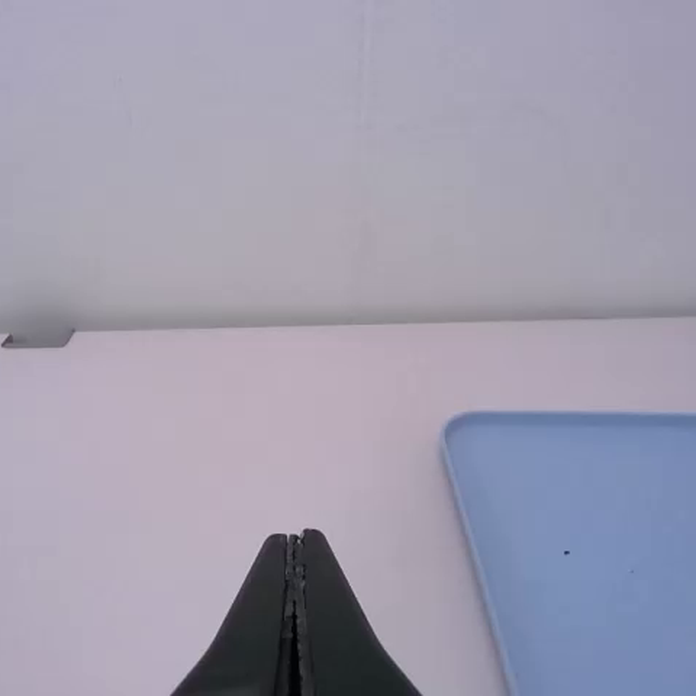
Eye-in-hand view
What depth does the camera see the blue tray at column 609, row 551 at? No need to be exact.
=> Roughly 32 centimeters from the viewpoint.
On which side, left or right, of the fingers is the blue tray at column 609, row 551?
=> Confirmed: right.
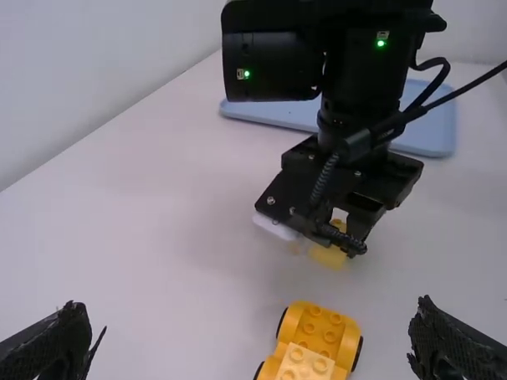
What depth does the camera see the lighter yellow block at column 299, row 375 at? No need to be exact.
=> Roughly 20 centimeters from the viewpoint.
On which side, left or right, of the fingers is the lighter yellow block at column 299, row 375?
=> Confirmed: right.
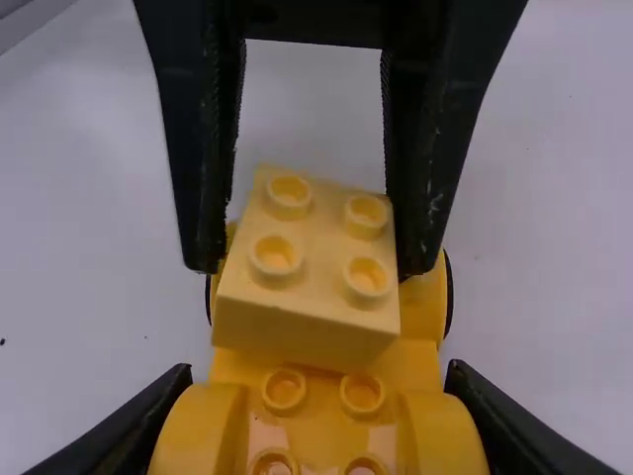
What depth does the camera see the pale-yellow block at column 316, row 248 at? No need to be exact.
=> Roughly 8 centimeters from the viewpoint.
